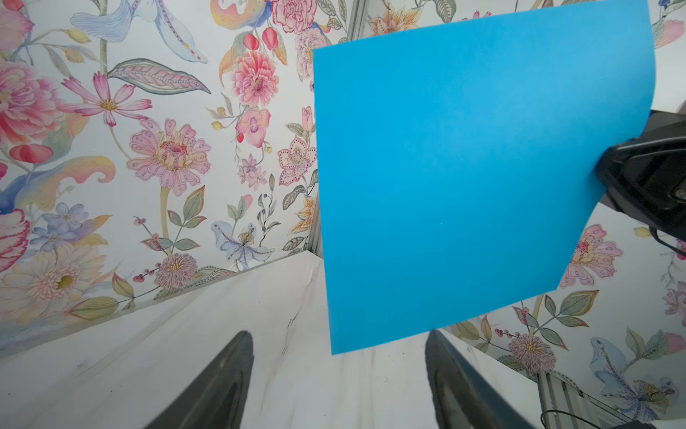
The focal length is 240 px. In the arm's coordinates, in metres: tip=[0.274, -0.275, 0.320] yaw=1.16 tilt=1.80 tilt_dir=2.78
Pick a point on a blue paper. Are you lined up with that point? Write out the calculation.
Blue paper: at (472, 117)
Where the gripper would land, going straight down: below the image
Error right in the image ≈ 0.058 m
Error up in the image ≈ 0.065 m
Image right, in the arm's axes = (cos(yaw), sin(yaw)) = (cos(1.16), sin(1.16)) = (0.399, 0.917)
Image up, in the arm's axes = (-sin(yaw), cos(yaw)) = (-0.917, 0.399)
Move = error right × image right + error up × image up = 0.058 × (0.399, 0.917) + 0.065 × (-0.917, 0.399) = (-0.036, 0.079) m
Target = tip + move = (0.274, -0.275) + (-0.036, 0.079) = (0.238, -0.196) m
Distance to move = √((-0.036)² + 0.079²) = 0.087 m
Lined up (within 0.02 m)? 0.087 ≥ 0.02, so no
